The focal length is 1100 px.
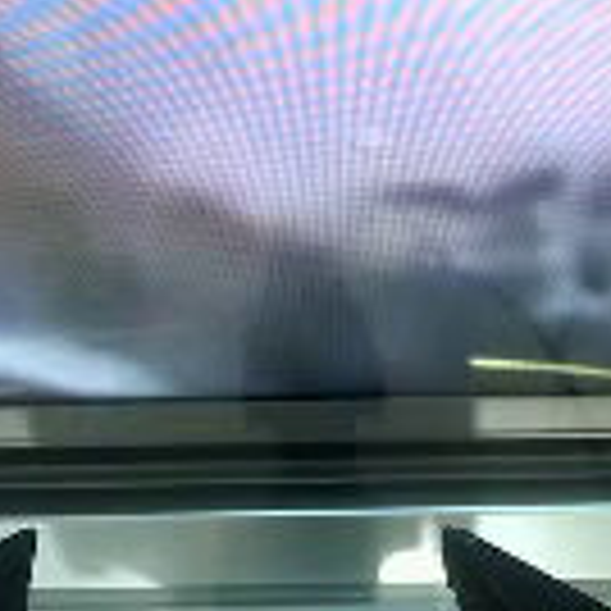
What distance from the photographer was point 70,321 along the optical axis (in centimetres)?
25.7

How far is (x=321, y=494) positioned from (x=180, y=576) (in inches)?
1.86

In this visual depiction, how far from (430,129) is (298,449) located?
8.7cm

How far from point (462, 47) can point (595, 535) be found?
0.133m

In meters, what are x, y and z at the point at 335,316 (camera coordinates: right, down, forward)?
(0.007, 0.003, 0.257)

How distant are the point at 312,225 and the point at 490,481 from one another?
0.083 meters

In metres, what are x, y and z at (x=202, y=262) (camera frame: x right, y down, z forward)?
(-0.023, -0.010, 0.250)

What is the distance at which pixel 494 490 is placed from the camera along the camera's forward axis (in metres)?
0.280

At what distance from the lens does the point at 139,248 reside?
0.248 meters

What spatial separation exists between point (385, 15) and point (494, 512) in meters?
0.129

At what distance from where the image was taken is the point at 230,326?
25.8cm

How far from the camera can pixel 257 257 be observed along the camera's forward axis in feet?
0.820

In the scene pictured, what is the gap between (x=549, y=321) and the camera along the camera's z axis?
25.8 centimetres

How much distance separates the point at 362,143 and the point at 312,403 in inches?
2.63

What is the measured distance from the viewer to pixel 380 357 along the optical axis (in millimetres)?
262

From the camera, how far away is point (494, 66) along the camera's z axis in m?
0.229

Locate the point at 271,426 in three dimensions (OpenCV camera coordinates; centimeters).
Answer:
(-0.8, 3.0, 27.1)

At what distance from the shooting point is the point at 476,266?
25.1cm
